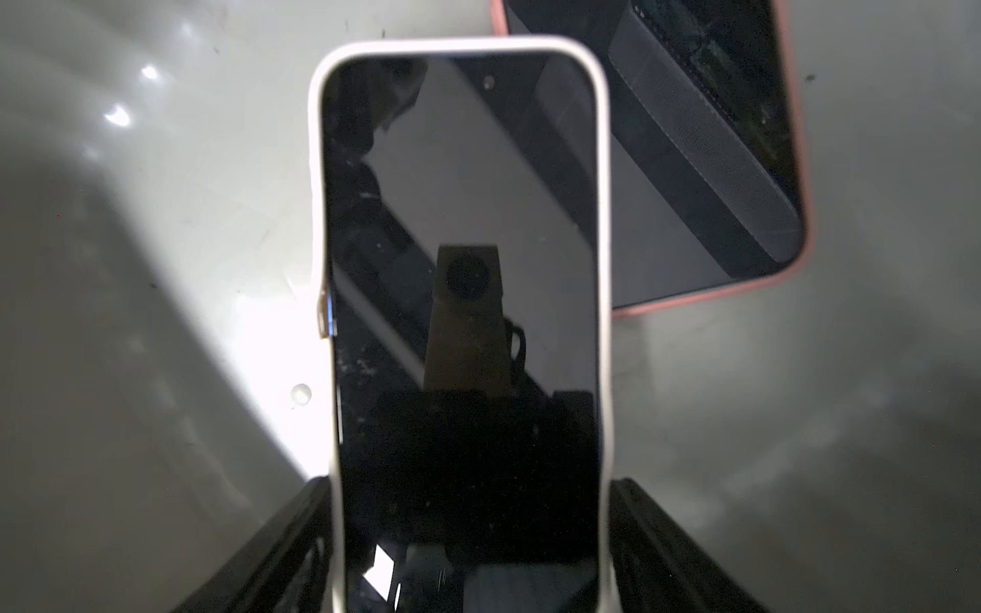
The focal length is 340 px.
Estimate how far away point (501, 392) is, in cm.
9.1
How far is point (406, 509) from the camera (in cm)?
9.1
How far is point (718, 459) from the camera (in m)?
0.11
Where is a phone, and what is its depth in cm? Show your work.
Location: (461, 133)
Edges: (319, 327), (608, 323)
Size in pixels = sqrt((608 - 319)^2 + (327 - 323)^2) = 289 px
Actual size: about 7.7 cm
Distance from the camera = focal length * actual size / size in pixels = 340 * 7.7 / 289 = 9.1 cm
